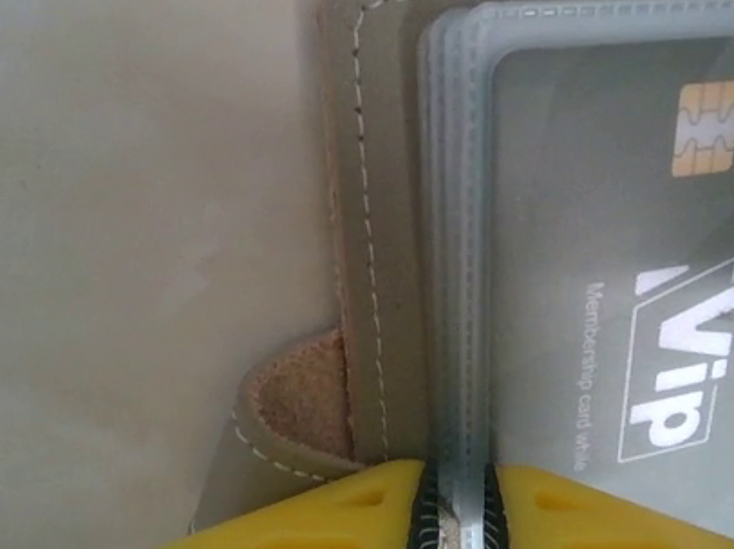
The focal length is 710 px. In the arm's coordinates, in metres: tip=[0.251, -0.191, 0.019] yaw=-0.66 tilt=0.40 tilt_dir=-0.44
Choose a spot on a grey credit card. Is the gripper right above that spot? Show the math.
Grey credit card: pixel (673, 181)
Going straight down, the gripper lands at: (460, 496)
Error right in the image ≈ 0.026 m
Error up in the image ≈ 0.042 m
Image right, in the arm's axes = (cos(yaw), sin(yaw)) = (cos(-0.66), sin(-0.66)) = (0.790, -0.613)
Image up, in the arm's axes = (-sin(yaw), cos(yaw)) = (0.613, 0.790)
Move = error right × image right + error up × image up = 0.026 × (0.790, -0.613) + 0.042 × (0.613, 0.790) = (0.046, 0.017) m
Goal = tip + move = (0.251, -0.191) + (0.046, 0.017) = (0.297, -0.174) m
Length of the move = √(0.046² + 0.017²) = 0.049 m
Lined up (within 0.02 m)? 0.049 ≥ 0.02, so no
